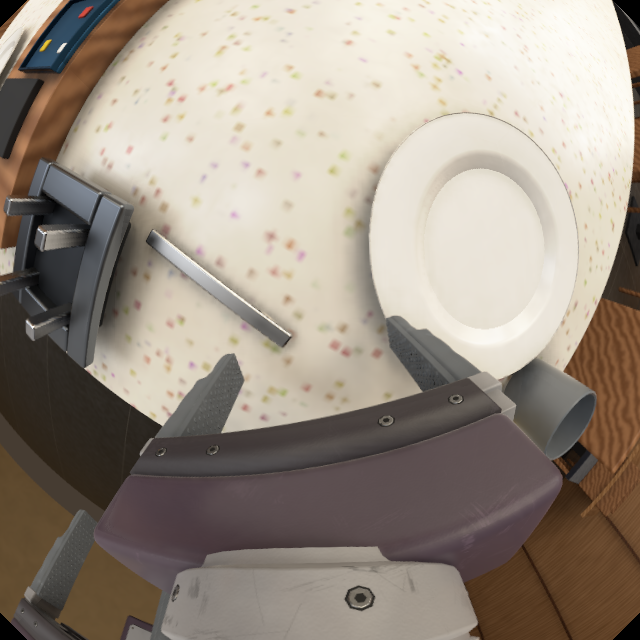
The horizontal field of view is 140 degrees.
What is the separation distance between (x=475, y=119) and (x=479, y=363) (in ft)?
0.752

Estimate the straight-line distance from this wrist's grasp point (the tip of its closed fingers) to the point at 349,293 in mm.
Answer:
62

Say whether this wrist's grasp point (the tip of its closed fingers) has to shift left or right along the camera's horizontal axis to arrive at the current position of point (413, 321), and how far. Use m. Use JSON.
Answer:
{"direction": "right", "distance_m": 0.082}

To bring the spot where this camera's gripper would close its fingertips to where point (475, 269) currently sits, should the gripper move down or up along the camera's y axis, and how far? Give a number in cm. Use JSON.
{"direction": "up", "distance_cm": 6.9}

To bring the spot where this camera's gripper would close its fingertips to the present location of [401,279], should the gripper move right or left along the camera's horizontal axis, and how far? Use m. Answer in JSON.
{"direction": "right", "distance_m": 0.069}

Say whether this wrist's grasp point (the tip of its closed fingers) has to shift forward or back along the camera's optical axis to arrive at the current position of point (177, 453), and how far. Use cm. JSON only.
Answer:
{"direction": "back", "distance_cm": 11.9}

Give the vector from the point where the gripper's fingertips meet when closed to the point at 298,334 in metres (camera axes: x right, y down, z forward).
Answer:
(-0.013, -0.010, 0.041)

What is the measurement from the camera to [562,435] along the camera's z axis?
0.639 ft

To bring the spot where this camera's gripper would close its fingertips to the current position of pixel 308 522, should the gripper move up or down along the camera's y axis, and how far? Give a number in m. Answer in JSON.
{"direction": "down", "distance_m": 0.016}

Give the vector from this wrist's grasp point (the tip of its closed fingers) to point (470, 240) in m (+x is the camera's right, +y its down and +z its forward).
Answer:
(0.141, -0.094, 0.016)

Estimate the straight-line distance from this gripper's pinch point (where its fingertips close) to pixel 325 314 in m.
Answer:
0.046

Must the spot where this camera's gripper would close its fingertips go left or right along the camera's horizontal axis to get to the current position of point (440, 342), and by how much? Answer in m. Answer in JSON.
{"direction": "right", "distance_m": 0.066}

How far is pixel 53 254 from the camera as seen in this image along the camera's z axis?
157mm

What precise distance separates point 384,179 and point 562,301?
24.3 cm

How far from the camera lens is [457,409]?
2.34 inches

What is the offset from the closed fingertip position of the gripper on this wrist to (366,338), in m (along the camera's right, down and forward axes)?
(0.047, -0.006, 0.044)

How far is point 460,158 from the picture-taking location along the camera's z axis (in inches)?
6.67

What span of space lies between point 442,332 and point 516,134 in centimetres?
21.3

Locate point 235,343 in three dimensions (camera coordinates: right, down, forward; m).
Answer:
(-0.076, 0.021, 0.226)

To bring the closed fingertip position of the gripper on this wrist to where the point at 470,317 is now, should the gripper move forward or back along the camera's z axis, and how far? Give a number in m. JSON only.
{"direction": "forward", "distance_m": 0.037}
